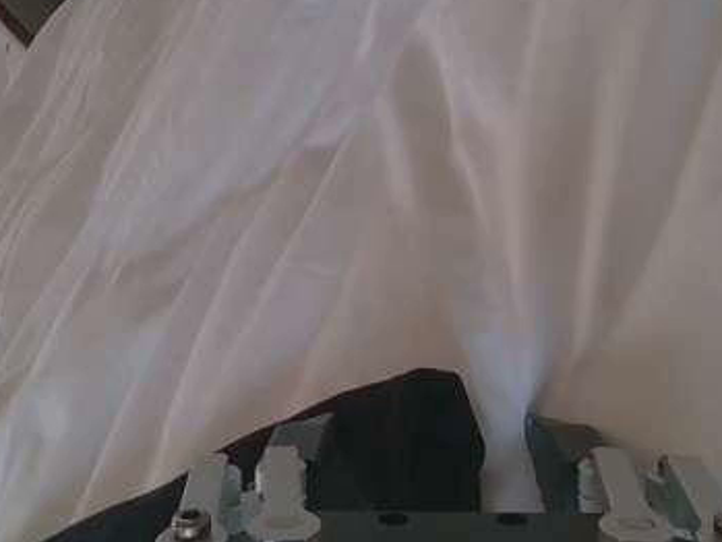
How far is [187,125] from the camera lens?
1.646 ft

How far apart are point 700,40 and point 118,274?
1.101 ft

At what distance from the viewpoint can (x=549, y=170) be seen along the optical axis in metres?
0.221

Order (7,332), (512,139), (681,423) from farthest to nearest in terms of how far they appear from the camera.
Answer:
(7,332) > (512,139) > (681,423)

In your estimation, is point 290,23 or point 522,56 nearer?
point 522,56

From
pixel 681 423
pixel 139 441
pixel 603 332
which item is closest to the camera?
pixel 681 423

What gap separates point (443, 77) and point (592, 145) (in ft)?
0.361

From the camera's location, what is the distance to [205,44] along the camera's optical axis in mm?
566

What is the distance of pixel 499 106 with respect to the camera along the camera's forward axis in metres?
0.258

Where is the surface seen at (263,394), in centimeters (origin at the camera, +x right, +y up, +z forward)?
(-3.3, -4.3, 28.3)

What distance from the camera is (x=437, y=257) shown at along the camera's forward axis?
250mm

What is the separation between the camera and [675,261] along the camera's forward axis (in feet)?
0.578

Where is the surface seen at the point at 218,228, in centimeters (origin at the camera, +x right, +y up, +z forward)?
(-6.9, 2.1, 39.9)

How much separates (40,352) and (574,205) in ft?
1.143

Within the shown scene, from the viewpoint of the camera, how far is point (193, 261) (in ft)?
1.299

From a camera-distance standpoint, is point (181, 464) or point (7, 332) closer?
point (181, 464)

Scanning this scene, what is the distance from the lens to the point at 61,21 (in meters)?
1.437

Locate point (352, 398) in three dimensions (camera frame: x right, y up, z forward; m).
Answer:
(-0.002, -0.037, 0.233)

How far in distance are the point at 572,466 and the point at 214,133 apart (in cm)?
35.6

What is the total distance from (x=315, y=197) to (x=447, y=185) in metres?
0.089

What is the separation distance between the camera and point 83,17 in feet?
4.017

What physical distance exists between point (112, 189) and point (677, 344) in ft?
1.442

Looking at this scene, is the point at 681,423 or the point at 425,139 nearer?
the point at 681,423
